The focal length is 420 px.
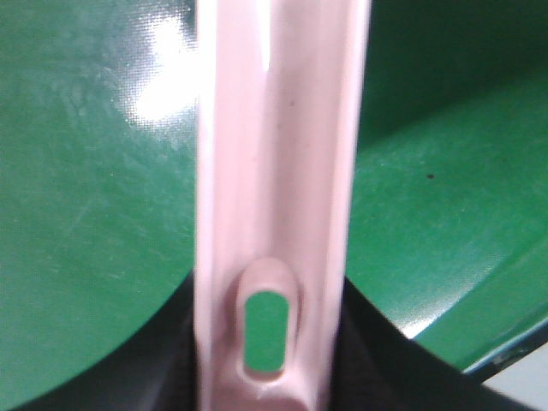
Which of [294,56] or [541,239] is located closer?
[294,56]

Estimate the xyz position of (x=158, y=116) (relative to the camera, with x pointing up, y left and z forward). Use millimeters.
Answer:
(29, 43, 172)

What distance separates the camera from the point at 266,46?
0.350 feet

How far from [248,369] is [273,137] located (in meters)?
0.06

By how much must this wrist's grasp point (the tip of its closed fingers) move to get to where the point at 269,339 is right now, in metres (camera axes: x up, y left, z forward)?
(-0.051, -0.003, 0.104)

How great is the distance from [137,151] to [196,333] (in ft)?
0.35

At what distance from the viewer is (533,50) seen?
5.90 inches

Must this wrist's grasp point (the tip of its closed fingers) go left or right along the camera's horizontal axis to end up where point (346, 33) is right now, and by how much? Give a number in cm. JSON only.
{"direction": "right", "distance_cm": 2.0}

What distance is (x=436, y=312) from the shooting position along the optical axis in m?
0.21

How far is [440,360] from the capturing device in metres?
0.07

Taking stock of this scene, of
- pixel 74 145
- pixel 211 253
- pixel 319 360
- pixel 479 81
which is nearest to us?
pixel 319 360

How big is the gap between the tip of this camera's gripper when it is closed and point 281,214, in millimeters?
28

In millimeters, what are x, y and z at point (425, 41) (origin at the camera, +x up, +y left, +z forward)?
(52, -58, 152)

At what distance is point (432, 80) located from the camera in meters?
0.16

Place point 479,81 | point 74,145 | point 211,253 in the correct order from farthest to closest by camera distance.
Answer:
point 74,145 > point 479,81 > point 211,253

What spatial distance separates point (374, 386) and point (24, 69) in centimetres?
17.0

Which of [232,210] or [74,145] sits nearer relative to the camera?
[232,210]

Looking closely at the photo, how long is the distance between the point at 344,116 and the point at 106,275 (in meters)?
0.17

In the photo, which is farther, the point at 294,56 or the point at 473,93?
the point at 473,93

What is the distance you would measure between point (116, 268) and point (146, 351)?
0.514ft

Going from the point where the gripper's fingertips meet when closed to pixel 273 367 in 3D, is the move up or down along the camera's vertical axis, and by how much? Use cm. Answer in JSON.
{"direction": "down", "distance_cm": 6.7}

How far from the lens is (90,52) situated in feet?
0.53

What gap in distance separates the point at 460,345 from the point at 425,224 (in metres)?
0.08

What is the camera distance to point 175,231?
0.662ft

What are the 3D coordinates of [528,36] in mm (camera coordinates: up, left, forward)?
(53, -93, 148)

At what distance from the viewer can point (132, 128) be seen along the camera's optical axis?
176 millimetres

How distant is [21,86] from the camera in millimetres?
171
